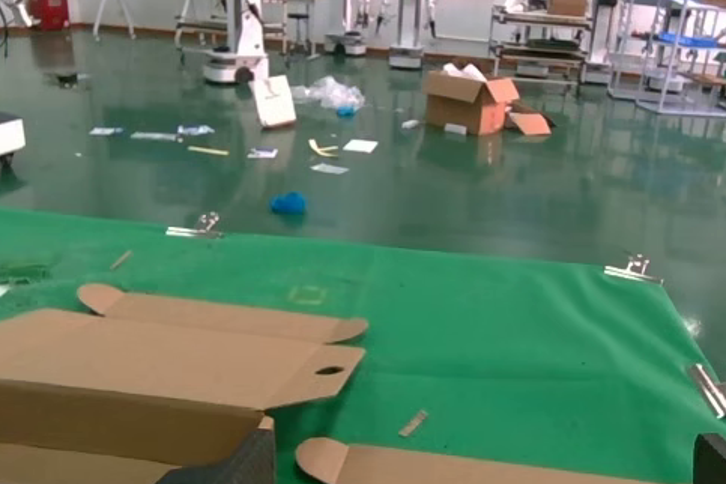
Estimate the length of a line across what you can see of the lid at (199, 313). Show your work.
Real size ≈ 29.8 cm
Edge pixels: (79, 297), (359, 335)
Size in the image = sqrt((359 - 79)^2 + (335 - 297)^2) = 283 px
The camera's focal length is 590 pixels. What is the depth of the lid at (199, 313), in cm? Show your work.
Depth = focal length * real size / size in the image = 590 * 29.8 / 283 = 62.1 cm
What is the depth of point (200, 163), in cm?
333.5
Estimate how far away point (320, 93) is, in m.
4.816
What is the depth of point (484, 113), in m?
4.285
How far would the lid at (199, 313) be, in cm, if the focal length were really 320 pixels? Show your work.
Depth = focal length * real size / size in the image = 320 * 29.8 / 283 = 33.7 cm
